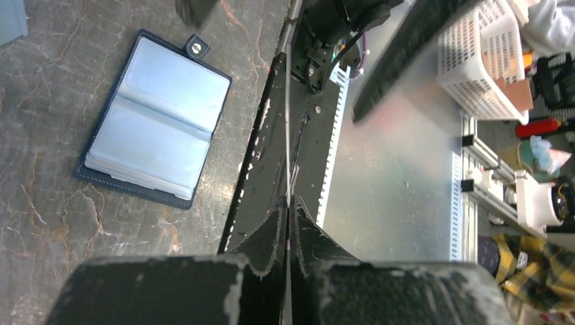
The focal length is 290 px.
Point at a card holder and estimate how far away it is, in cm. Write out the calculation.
Position in the image: (150, 138)
Edges: (130, 193), (178, 49)
Apparent span = √((178 − 130)² + (193 − 49)²) = 152 px
Real span ≈ 15.3 cm
Distance = focal length × real span / apparent span = 290 × 15.3 / 152 = 29.2 cm
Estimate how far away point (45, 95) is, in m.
0.242
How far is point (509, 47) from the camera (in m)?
0.781
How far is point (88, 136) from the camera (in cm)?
25.5
